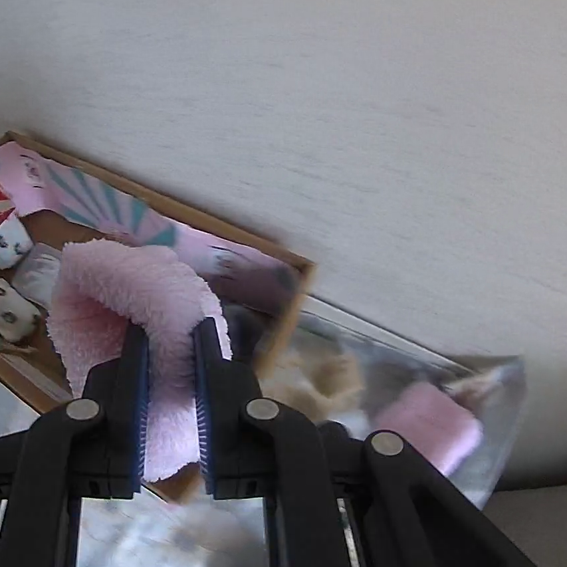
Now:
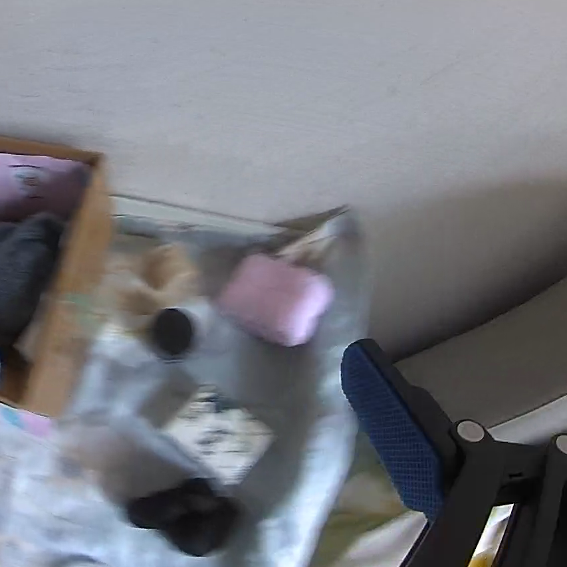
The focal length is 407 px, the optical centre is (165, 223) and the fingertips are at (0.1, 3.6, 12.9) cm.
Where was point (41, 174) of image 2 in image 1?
[241, 261]
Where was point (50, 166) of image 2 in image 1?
[254, 258]
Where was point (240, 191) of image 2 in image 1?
[427, 321]
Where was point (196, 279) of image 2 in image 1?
[362, 393]
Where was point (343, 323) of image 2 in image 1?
[482, 469]
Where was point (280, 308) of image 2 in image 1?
[432, 442]
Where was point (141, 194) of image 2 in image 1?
[334, 299]
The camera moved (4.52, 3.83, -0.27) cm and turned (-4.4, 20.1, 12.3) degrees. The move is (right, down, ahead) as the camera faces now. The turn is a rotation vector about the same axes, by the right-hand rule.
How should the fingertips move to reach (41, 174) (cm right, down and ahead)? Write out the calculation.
Match in image 1: (241, 261)
Lens distortion: too large to triangulate
Depth by eye ~ 27.6 cm
Right of the camera ~ -8.7 cm
Down from the camera ~ -3.4 cm
From the fingertips = (right, down, depth) - fingertips = (-8.7, -3.4, 27.6) - (0.1, 3.6, 12.9) = (-8.8, -7.0, 14.7) cm
Is that point where the fingertips would close? no
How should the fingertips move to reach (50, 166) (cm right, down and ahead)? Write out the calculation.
Match in image 1: (254, 258)
Lens distortion: too large to triangulate
Depth by eye ~ 27.0 cm
Right of the camera ~ -7.9 cm
Down from the camera ~ -3.9 cm
From the fingertips = (right, down, depth) - fingertips = (-7.9, -3.9, 27.0) - (0.1, 3.6, 12.9) = (-8.0, -7.5, 14.1) cm
Is that point where the fingertips would close? no
